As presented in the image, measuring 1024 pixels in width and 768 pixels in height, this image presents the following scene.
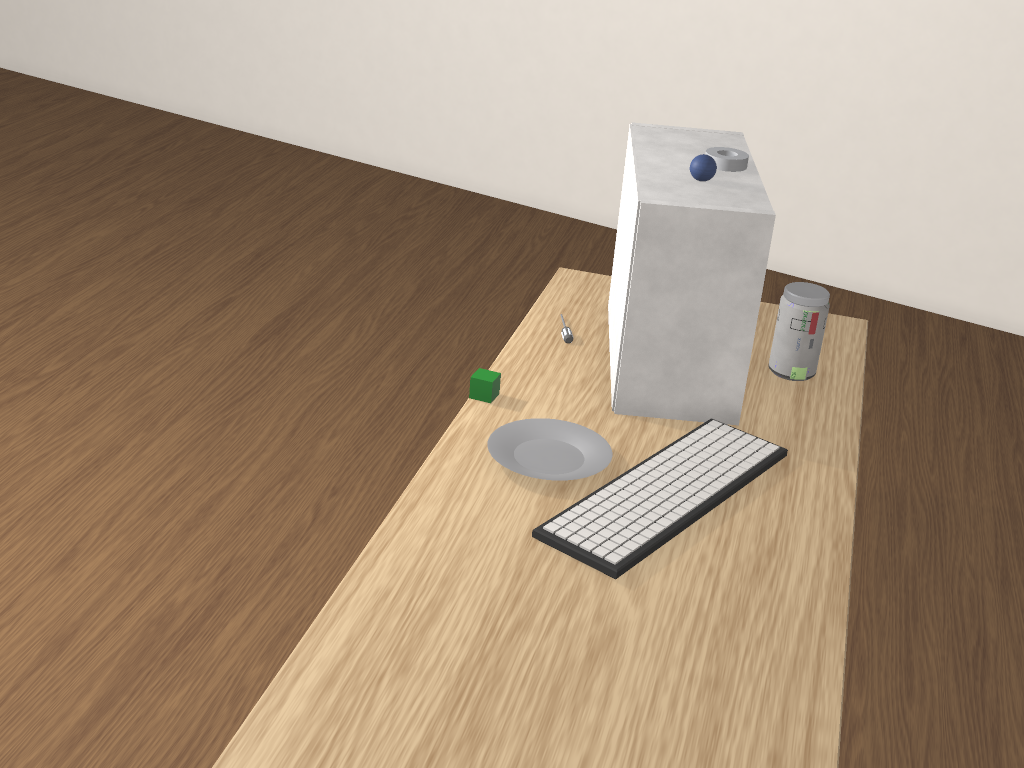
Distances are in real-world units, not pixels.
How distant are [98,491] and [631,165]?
59.80 inches

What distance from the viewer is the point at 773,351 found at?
2116mm

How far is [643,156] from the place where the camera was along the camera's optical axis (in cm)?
201.8

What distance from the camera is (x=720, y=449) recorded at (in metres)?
1.850

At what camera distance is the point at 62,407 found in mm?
3225

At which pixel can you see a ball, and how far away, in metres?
(703, 167), 1.898 metres

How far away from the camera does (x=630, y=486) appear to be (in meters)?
1.737

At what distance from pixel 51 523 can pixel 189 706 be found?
27.00 inches

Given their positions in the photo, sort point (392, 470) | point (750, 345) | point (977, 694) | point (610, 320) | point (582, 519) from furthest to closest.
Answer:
point (392, 470) > point (977, 694) > point (610, 320) > point (750, 345) > point (582, 519)

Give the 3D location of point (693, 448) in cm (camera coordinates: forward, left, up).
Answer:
(184.6, -25.8, -9.2)

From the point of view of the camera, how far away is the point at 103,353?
3510mm

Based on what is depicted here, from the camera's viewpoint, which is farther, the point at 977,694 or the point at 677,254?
the point at 977,694

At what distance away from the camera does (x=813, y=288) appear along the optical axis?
2085mm

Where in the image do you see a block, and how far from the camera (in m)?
(484, 385), 1.950 m

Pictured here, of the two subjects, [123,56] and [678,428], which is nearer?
[678,428]

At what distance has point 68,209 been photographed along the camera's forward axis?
4.479 meters

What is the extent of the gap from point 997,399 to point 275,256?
7.444 feet

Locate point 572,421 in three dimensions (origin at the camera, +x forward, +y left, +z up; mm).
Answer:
(1927, -90, -56)

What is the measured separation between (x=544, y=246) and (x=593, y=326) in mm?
2298
